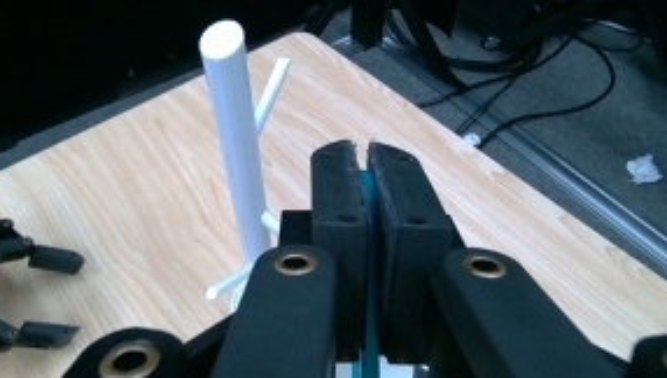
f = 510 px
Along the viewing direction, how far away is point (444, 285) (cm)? 7.3 cm
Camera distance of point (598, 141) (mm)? 1426 mm
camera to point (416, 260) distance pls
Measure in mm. 80 mm
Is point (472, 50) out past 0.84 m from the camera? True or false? true
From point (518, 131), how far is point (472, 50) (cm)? 37.8 cm
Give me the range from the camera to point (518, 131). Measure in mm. 1447 mm
